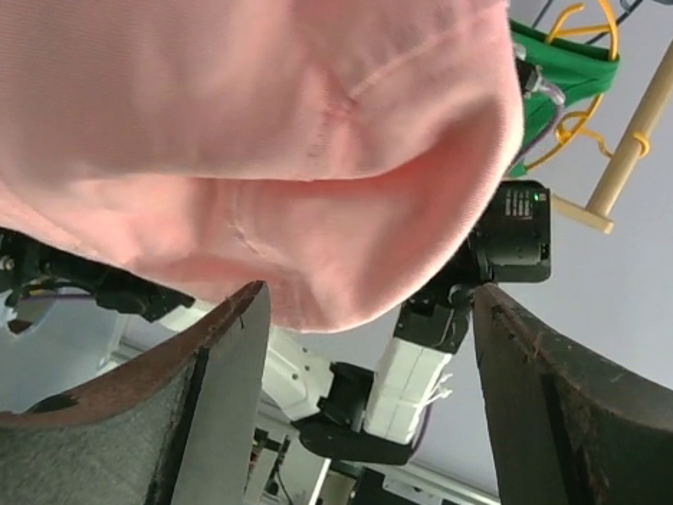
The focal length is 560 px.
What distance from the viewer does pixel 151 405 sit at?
0.249ft

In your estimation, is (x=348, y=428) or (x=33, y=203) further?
(x=348, y=428)

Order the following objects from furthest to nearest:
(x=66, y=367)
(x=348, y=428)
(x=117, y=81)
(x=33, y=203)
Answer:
1. (x=66, y=367)
2. (x=348, y=428)
3. (x=33, y=203)
4. (x=117, y=81)

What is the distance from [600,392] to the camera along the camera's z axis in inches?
3.01

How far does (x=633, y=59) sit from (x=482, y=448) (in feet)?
2.15

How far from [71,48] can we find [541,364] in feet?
0.41

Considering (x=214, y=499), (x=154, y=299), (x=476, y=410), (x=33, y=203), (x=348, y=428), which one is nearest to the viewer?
(x=214, y=499)

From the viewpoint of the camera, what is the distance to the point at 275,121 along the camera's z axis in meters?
0.14

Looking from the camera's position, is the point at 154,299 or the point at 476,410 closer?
the point at 154,299

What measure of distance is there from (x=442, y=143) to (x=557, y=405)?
9.1 centimetres

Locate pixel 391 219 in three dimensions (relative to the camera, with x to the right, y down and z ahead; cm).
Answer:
(1.7, -1.0, 17.1)

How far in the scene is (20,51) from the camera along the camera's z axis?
5.16 inches

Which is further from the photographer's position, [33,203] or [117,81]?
[33,203]

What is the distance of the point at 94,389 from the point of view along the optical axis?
3.29 inches

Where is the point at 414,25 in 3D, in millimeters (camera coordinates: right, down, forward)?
(19, -56, 135)

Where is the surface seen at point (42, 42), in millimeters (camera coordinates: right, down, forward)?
(-68, -49, 131)

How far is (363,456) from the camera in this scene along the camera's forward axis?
24.56 inches

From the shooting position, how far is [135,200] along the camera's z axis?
0.17 meters

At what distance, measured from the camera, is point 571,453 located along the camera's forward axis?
0.07 metres

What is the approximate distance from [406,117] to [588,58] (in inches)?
20.33

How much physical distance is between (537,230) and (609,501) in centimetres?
33.6

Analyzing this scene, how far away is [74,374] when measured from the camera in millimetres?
812

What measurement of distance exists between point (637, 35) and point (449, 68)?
31.40 inches
